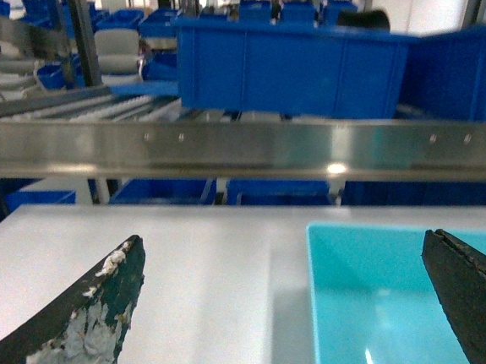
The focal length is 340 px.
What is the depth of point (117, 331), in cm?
8.4
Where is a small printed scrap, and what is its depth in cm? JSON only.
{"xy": [82, 328], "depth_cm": 7.0}
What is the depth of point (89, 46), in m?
1.259
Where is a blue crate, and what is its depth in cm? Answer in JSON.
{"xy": [348, 78], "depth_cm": 67.5}
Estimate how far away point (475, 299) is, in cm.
8.3
